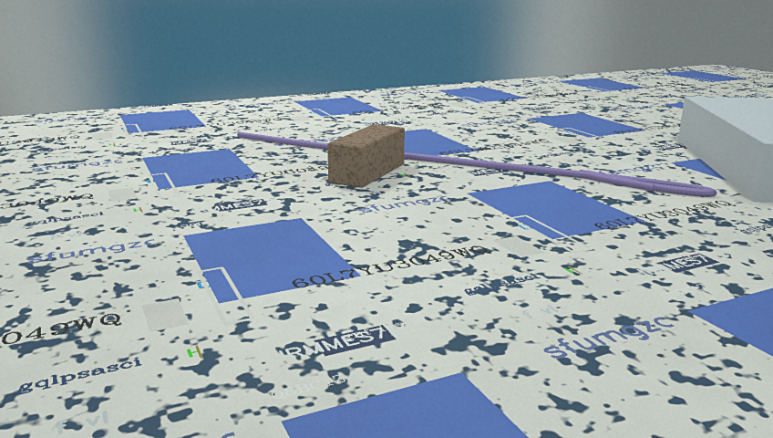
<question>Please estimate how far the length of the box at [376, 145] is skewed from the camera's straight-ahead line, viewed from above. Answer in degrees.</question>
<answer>26</answer>
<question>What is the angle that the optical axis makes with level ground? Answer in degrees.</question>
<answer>20</answer>
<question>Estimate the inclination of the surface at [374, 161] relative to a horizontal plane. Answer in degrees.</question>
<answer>90</answer>
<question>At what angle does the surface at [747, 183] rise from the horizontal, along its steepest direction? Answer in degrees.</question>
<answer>90</answer>
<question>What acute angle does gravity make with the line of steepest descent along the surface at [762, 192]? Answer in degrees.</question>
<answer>0</answer>
